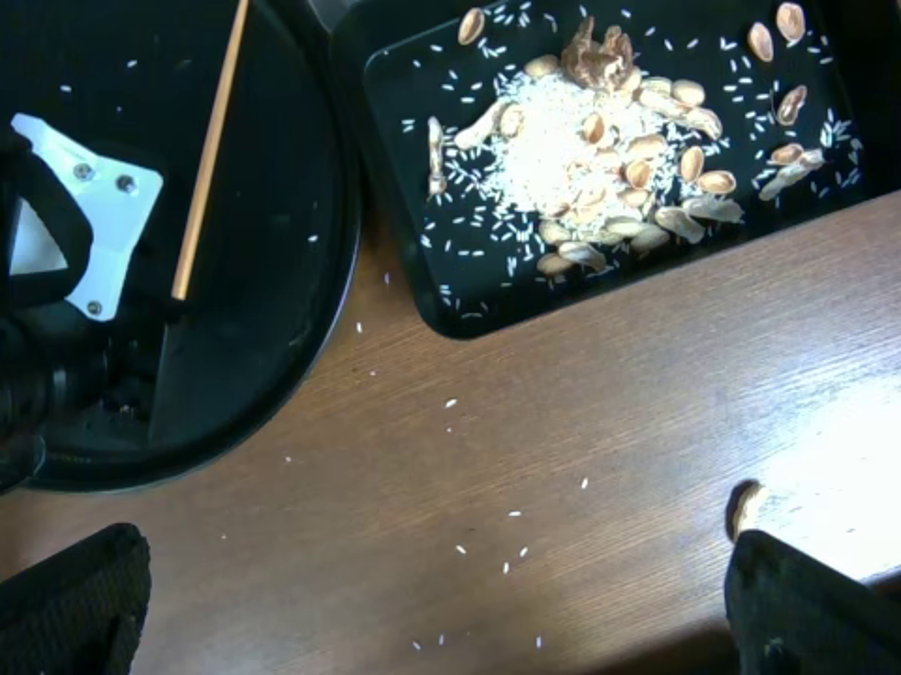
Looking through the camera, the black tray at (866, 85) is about 0.319m away.
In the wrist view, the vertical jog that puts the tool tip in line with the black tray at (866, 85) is 0.060m up.
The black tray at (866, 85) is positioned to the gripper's right.
